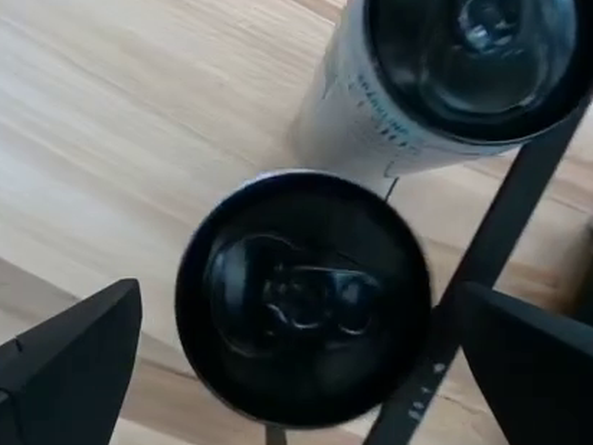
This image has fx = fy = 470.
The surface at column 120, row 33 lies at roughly 245 millimetres from the camera.
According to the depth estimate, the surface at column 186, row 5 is 247 millimetres from the camera.
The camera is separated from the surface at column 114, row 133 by 247 millimetres.
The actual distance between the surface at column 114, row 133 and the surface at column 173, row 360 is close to 150 millimetres.
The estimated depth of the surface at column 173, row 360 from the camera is 300 millimetres.
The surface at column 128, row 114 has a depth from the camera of 247 millimetres.
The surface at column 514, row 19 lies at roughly 106 millimetres from the camera.
